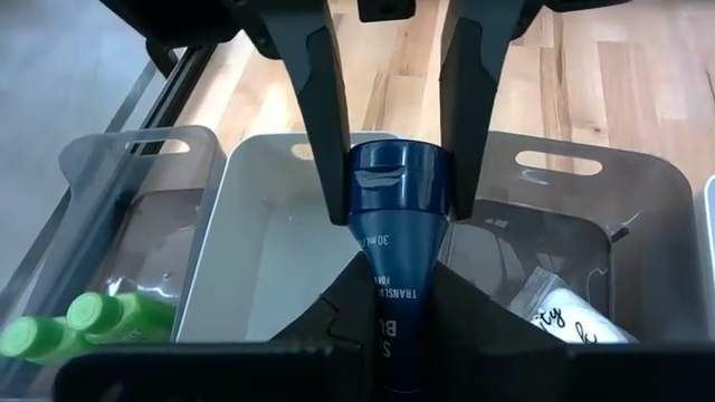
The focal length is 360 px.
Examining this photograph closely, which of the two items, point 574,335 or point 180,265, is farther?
point 180,265

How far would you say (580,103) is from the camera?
1.165ft

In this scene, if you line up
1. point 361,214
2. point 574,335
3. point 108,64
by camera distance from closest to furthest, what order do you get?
point 361,214 → point 574,335 → point 108,64

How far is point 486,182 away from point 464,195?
20.4 cm

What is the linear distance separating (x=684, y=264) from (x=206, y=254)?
29.5cm

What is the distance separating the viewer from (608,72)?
368 mm

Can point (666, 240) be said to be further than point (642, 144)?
No

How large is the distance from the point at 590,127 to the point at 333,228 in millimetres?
261

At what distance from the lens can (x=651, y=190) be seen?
0.242 m

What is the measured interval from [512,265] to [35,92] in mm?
2629

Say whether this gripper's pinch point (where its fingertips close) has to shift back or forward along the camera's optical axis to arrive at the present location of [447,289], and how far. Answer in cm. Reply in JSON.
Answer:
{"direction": "back", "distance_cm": 3.0}

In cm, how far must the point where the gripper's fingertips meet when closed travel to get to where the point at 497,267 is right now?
21.9

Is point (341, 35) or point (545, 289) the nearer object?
point (545, 289)

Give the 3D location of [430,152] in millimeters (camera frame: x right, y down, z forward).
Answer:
(18, -13, 94)

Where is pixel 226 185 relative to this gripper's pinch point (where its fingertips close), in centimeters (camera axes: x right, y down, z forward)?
(-10.9, -3.3, 15.6)

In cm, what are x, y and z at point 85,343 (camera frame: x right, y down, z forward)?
(-17.4, 8.8, 22.6)

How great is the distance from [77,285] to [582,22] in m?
0.582

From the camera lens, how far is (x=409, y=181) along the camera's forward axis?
0.091m

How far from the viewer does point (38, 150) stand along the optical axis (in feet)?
5.775

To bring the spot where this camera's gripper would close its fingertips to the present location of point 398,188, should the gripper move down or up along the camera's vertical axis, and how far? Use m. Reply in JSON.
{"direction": "up", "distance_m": 0.023}

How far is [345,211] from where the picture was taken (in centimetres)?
10.4

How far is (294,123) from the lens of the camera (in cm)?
39.1

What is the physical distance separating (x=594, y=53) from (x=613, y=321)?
0.921 feet

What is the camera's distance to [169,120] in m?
0.410

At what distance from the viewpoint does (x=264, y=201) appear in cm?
31.6

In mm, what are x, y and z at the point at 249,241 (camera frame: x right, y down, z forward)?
(-90, 30, 294)

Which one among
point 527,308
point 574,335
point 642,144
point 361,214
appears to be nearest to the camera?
point 361,214
